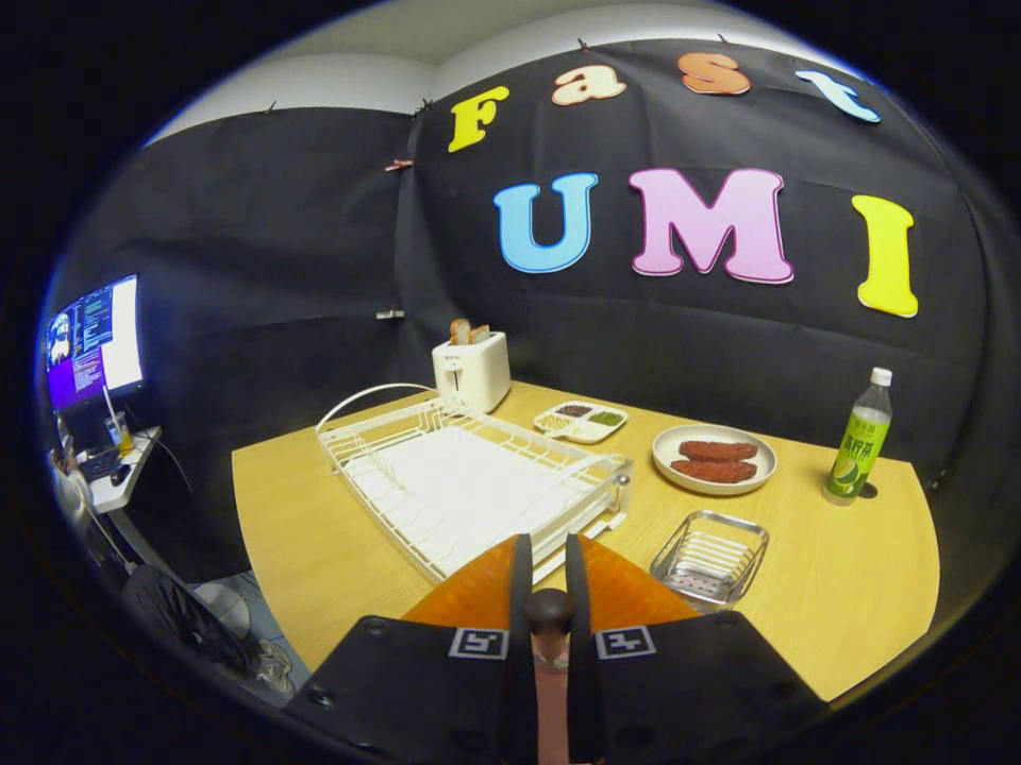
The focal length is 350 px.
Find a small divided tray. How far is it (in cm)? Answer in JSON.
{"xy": [580, 421], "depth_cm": 64.6}
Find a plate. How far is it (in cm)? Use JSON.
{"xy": [717, 479], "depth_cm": 43.2}
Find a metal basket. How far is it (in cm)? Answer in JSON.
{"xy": [710, 558], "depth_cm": 26.9}
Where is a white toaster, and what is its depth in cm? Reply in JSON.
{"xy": [470, 369], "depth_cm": 66.7}
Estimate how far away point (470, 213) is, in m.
0.887
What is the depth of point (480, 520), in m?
0.380
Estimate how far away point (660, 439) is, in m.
0.547
